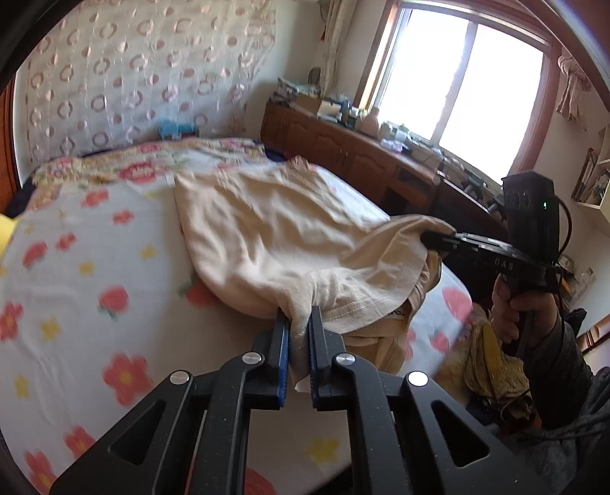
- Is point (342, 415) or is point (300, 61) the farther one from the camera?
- point (300, 61)
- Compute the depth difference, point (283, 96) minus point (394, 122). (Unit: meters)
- approx. 0.30 m
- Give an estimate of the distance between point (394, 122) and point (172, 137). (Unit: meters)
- approx. 1.71 m
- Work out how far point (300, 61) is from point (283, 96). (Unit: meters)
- approx. 0.55 m
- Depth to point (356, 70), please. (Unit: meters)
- approx. 1.57 m
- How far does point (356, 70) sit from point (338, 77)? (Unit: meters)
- approx. 0.21 m
